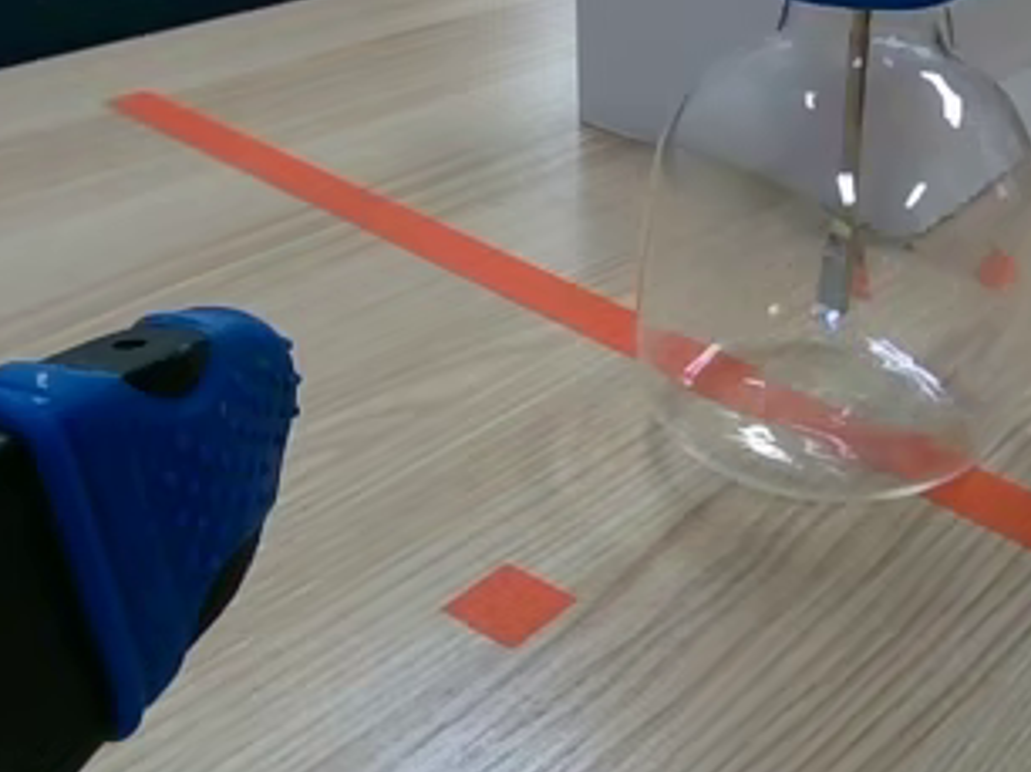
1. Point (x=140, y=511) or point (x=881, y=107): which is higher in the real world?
point (x=140, y=511)
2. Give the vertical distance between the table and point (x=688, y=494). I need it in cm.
0.0
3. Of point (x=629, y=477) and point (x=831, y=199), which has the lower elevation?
point (x=629, y=477)
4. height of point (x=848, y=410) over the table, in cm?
2.9
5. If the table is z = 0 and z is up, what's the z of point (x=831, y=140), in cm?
8.4
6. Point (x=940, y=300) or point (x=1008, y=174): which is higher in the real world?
point (x=1008, y=174)
